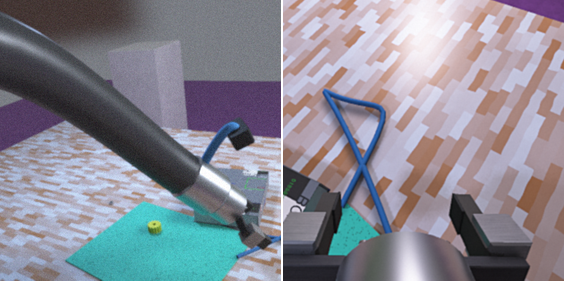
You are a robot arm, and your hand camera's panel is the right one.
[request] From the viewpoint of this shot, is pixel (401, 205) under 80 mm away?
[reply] no
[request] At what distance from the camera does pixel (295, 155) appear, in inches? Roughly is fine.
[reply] about 8 in
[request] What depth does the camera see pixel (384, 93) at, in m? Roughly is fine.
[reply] about 0.26 m
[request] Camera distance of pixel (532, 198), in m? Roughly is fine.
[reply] about 0.22 m
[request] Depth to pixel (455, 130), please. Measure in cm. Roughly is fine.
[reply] about 24 cm
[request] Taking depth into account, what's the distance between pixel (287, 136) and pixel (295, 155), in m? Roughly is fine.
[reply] about 0.03 m
